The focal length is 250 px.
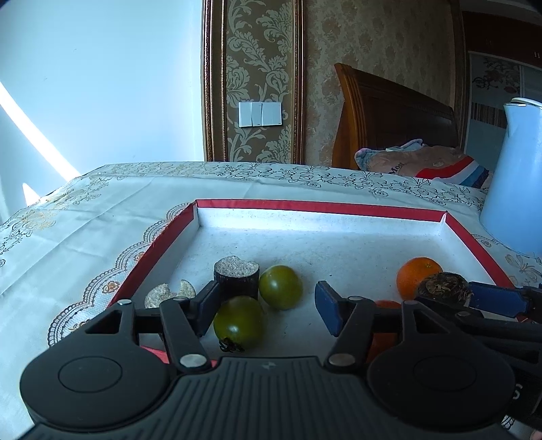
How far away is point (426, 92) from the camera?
4.926 feet

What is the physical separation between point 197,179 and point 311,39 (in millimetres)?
874

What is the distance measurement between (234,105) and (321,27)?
1.958ft

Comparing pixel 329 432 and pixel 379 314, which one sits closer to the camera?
pixel 329 432

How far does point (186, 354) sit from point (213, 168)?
1.649 feet

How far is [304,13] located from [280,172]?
80.9 centimetres

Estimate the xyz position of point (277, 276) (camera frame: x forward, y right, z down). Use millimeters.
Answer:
(176, 7, 36)

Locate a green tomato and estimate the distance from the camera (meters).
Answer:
(238, 323), 0.134 meters

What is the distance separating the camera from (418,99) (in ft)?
4.455

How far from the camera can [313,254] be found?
246mm

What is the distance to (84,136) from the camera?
612 mm

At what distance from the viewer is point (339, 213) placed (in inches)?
10.82

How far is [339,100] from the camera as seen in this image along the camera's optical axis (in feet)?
3.515

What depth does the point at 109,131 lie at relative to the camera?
65.0 cm

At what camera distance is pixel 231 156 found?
0.854 m

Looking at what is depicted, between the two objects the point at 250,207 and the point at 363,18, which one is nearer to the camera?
the point at 250,207

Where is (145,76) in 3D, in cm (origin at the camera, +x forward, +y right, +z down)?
(62.8, -38.5, -46.8)

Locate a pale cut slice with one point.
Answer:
(169,292)

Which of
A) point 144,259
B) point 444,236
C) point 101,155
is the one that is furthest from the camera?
point 101,155

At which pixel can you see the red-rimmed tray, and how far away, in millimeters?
(322, 206), 276 millimeters
